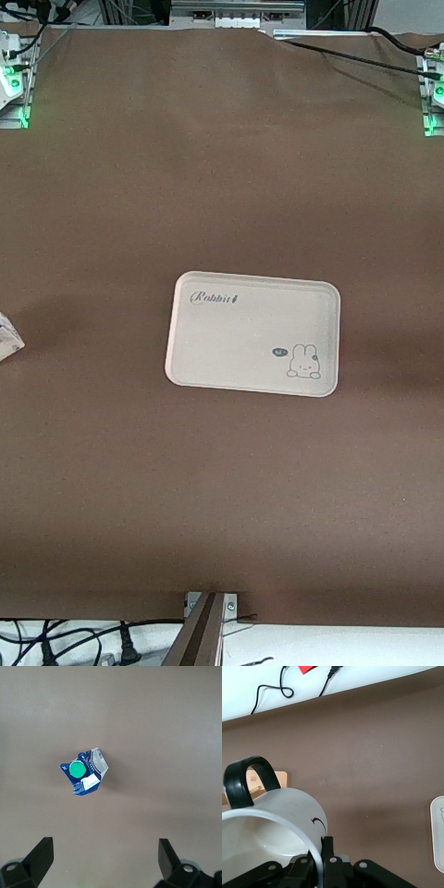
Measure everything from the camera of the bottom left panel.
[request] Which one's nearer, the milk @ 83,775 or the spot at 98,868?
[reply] The milk @ 83,775
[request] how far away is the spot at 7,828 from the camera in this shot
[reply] 0.610 m
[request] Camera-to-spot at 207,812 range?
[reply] 0.561 m
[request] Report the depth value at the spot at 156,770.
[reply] 0.544 m
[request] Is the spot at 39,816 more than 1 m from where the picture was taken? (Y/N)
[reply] N
